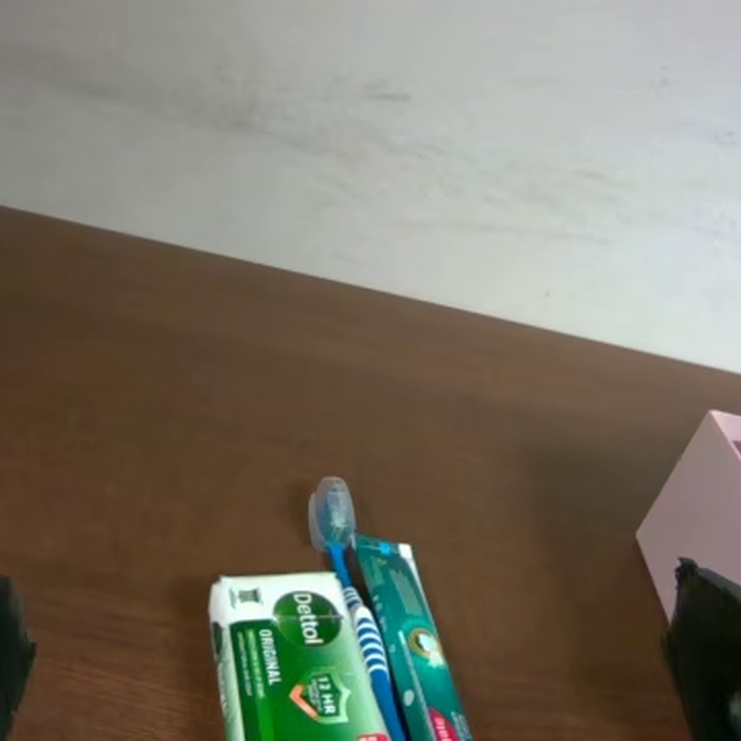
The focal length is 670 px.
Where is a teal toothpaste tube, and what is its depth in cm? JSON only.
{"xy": [422, 678], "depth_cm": 26.3}
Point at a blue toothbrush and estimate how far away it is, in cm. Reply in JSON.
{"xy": [332, 515], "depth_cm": 33.0}
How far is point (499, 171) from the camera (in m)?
0.56
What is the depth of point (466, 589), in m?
0.33
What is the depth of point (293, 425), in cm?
42.4
